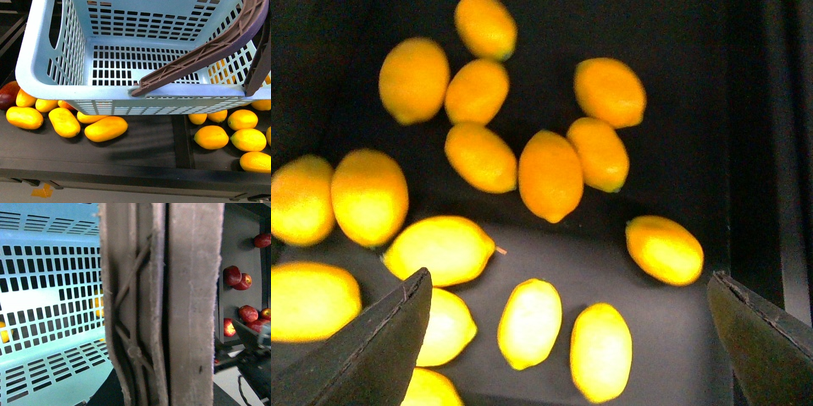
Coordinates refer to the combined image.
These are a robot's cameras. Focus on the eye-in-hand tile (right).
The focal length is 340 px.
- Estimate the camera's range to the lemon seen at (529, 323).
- It's about 0.274 m away.
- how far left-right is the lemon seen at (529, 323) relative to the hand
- I'd say 0.019 m to the left.
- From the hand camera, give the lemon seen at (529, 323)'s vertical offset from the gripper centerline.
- Jog 0.149 m down.
